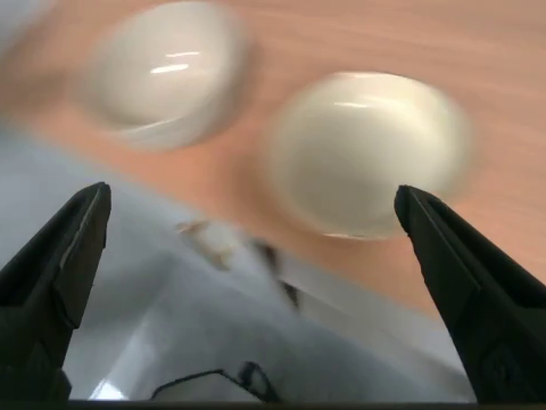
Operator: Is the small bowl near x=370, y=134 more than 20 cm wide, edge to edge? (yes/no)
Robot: No.
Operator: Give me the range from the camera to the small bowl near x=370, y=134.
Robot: The small bowl near x=370, y=134 sits about 29.7 cm away.
